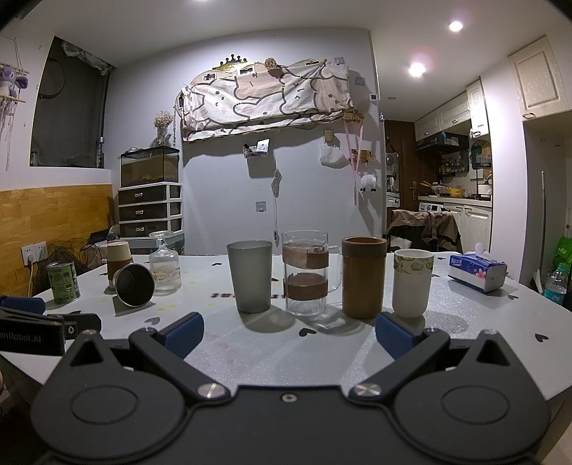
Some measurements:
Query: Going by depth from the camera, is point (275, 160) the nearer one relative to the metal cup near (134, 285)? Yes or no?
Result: no
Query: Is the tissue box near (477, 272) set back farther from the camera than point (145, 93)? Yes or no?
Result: no
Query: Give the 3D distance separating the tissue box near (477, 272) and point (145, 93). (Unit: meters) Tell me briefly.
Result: The distance from the tissue box near (477, 272) to point (145, 93) is 1.87 m.
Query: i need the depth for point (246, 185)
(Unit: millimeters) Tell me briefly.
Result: Point (246, 185) lies at roughly 1383 mm from the camera.
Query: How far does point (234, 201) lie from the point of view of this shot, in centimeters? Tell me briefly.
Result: In camera coordinates, point (234, 201) has a depth of 140 cm.
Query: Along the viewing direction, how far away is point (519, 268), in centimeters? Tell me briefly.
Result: Point (519, 268) sits 129 cm from the camera.
